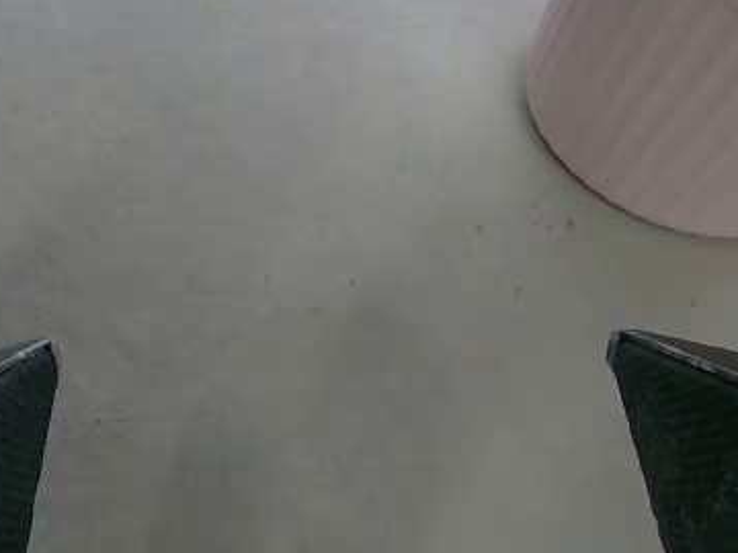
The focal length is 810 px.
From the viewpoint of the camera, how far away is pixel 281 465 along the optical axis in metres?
0.138

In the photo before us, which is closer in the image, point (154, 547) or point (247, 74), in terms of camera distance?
point (154, 547)

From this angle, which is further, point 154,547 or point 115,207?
point 115,207

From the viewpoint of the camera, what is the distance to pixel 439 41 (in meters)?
0.205

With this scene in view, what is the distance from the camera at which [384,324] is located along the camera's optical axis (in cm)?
15.8

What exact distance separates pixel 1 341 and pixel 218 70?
0.270 feet

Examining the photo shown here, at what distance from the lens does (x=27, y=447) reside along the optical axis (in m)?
0.087

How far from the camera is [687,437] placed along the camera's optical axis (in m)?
0.090

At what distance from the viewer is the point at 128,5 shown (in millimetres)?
193

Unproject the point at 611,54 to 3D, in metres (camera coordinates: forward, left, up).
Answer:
(0.167, -0.047, 0.044)

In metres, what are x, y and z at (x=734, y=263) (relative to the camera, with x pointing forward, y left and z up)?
(0.185, -0.077, 0.003)

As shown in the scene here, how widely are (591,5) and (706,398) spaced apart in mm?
106

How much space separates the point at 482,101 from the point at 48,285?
10.9cm

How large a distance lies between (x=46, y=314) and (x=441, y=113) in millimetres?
101

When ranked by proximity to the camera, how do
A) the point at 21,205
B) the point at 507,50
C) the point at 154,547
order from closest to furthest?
the point at 154,547, the point at 21,205, the point at 507,50

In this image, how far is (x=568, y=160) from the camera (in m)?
0.188

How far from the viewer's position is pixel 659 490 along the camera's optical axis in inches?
3.81

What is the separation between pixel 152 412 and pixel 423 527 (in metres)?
0.050

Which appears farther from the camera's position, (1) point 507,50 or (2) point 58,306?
(1) point 507,50

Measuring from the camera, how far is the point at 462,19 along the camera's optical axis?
0.692 feet

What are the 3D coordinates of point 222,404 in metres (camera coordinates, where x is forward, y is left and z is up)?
(0.142, 0.026, -0.023)

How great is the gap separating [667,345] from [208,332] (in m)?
0.082

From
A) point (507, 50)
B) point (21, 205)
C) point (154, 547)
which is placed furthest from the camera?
point (507, 50)
